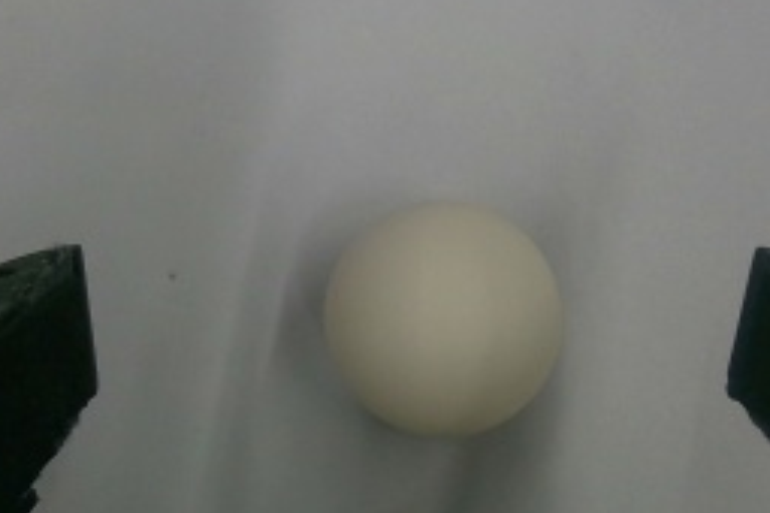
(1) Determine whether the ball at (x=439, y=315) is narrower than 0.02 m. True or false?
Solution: False.
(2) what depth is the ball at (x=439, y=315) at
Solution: The camera is 10.1 cm from the ball at (x=439, y=315).
